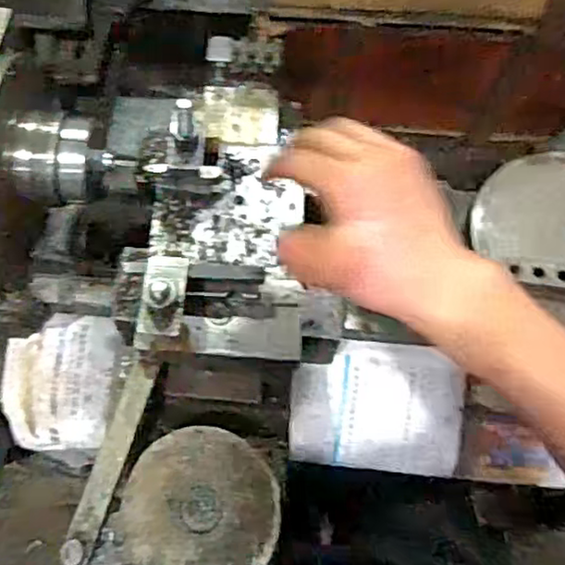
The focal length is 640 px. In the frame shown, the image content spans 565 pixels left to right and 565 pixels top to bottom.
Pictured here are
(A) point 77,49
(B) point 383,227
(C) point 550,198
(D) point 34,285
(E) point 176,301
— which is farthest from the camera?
(A) point 77,49

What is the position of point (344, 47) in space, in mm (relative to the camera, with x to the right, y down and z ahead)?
(61, -236, 633)

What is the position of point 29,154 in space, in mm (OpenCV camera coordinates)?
(-179, -90, 428)

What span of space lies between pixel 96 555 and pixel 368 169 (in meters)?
0.29

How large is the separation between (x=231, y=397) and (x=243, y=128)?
0.24m

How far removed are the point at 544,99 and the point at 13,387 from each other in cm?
61.5

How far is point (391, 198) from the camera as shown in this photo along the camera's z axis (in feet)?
1.05

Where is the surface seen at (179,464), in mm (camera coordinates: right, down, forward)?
(-70, 118, 436)

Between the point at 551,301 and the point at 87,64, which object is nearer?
the point at 551,301

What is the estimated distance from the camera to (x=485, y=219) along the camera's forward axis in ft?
1.87

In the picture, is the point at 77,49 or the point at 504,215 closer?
the point at 504,215

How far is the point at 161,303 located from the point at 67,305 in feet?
0.61

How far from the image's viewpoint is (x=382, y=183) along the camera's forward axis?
31.9 cm

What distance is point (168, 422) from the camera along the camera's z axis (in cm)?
48.5

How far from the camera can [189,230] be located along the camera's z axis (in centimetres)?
47.7

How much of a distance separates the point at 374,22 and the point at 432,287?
368 mm

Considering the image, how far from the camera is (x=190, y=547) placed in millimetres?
422

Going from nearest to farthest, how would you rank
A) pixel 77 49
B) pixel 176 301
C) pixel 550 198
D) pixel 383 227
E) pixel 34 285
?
1. pixel 383 227
2. pixel 176 301
3. pixel 34 285
4. pixel 550 198
5. pixel 77 49

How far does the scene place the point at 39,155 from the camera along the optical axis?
1.412 feet

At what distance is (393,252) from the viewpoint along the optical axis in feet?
1.07

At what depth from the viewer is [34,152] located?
430 millimetres

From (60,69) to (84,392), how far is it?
1.169 ft

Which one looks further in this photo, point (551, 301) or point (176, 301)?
point (551, 301)
